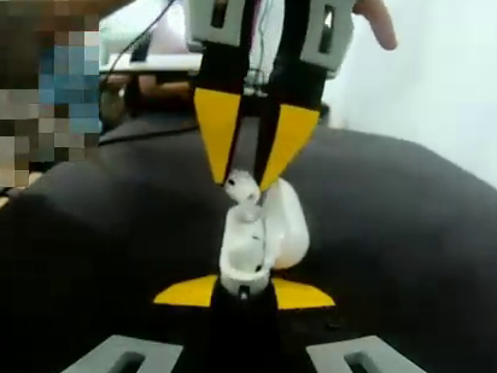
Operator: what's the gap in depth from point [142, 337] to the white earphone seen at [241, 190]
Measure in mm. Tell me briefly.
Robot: 62 mm farther.
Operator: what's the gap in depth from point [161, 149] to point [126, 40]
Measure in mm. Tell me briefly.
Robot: 1609 mm farther.
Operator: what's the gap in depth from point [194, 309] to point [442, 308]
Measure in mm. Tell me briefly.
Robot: 27 mm farther.
